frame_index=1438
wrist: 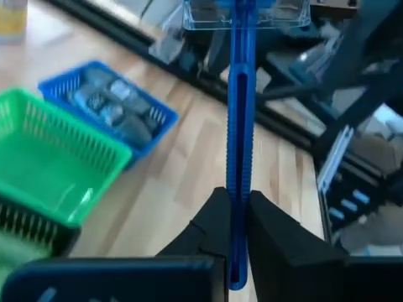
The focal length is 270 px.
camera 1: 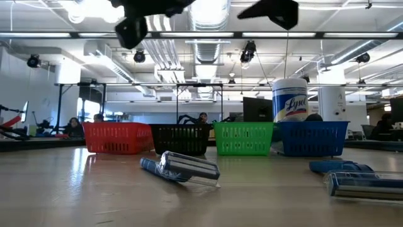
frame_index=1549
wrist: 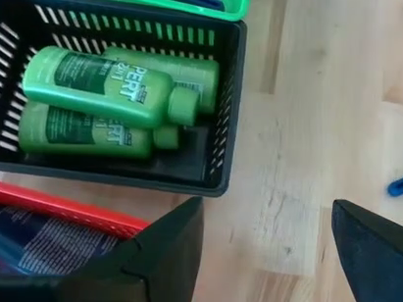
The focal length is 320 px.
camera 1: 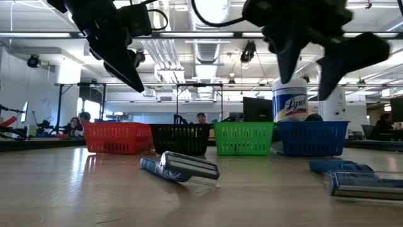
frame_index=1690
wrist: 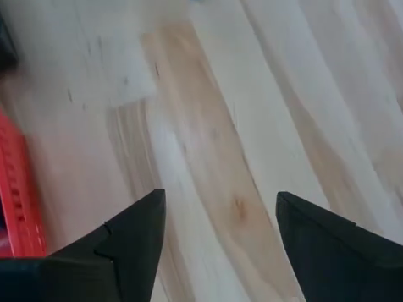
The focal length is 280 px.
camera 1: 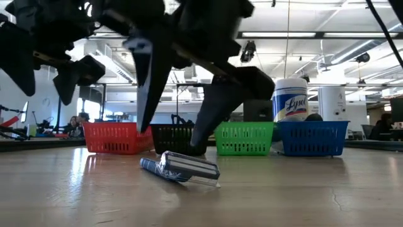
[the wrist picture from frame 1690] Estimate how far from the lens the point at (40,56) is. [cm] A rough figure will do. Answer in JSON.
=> {"answer_cm": 20}
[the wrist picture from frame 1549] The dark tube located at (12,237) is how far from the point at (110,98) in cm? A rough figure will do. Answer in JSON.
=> {"answer_cm": 9}
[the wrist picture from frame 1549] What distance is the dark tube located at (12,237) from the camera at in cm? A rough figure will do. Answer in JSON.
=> {"answer_cm": 19}
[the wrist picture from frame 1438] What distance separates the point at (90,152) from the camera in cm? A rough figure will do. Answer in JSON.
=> {"answer_cm": 35}
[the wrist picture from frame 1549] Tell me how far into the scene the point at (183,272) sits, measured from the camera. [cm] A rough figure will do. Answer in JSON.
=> {"answer_cm": 8}
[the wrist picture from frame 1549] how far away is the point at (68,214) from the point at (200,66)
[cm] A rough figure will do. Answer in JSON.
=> {"answer_cm": 12}
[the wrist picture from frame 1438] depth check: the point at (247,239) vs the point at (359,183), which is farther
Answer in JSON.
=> {"answer": "point at (359,183)"}
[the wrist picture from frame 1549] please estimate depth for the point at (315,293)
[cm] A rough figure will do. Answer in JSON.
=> {"answer_cm": 21}
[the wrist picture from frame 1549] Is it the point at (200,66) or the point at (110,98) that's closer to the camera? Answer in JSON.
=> {"answer": "point at (110,98)"}
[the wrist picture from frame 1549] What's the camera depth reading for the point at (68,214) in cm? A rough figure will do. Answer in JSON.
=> {"answer_cm": 18}
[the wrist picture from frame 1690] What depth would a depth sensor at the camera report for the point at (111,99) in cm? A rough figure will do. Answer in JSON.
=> {"answer_cm": 21}
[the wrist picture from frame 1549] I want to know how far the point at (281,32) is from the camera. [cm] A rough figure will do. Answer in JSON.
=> {"answer_cm": 27}
